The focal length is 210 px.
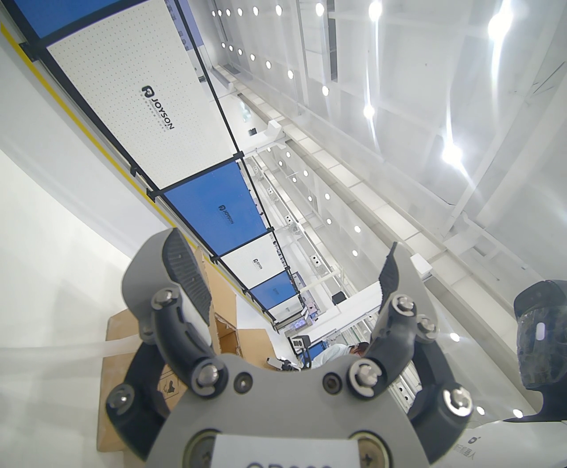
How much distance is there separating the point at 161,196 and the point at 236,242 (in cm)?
123.9

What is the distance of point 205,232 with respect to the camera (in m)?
2.88

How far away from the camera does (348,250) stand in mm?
6790

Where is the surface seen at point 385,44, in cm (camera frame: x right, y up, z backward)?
(166.6, 328.9, -345.2)

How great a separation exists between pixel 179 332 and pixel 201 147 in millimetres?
2551

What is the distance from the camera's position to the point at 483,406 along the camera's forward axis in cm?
398.4

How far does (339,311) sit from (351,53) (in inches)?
227.56

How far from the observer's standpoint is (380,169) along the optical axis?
5228 millimetres

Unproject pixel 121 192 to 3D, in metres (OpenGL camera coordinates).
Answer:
(-1.487, 0.368, -1.818)

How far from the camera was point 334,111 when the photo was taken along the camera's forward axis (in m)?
5.63

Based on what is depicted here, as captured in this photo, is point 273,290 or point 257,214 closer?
point 257,214

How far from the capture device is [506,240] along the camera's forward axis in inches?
130.47

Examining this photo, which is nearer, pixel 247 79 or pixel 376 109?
pixel 376 109

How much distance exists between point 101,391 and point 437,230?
5.56 meters

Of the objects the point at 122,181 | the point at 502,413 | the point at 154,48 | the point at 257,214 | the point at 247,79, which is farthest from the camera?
the point at 247,79

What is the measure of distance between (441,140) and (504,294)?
313.9 cm

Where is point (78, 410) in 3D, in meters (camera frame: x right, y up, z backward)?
(-0.319, -0.268, -0.286)

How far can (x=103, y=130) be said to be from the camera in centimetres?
181.0

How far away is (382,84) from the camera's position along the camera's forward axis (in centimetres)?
394.5

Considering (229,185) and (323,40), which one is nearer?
(229,185)

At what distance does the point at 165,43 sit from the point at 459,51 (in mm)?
3592

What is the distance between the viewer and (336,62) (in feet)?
15.40

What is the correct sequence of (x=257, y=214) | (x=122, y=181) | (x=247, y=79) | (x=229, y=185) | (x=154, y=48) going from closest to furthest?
(x=154, y=48)
(x=122, y=181)
(x=229, y=185)
(x=257, y=214)
(x=247, y=79)
